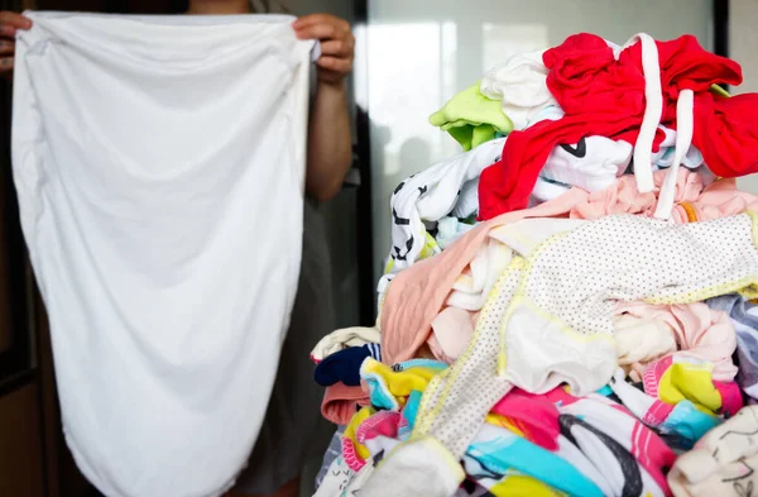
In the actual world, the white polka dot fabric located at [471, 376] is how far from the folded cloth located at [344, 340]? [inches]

10.4in

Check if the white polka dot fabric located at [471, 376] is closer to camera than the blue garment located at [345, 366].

Yes

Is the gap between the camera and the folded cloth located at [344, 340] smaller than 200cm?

Yes

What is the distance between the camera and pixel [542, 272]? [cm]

79.4cm

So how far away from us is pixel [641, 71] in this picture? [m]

0.875m

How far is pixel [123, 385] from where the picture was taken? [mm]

1302mm

